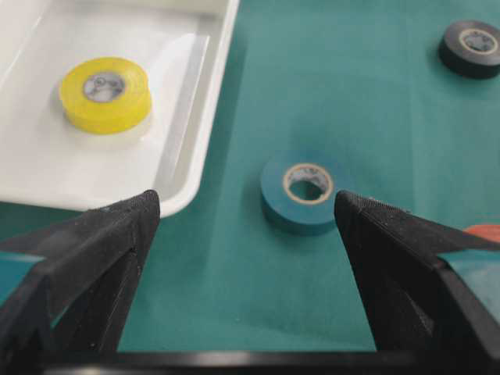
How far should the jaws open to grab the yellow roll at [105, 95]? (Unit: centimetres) 7.1
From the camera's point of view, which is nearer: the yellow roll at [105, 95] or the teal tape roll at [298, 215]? teal tape roll
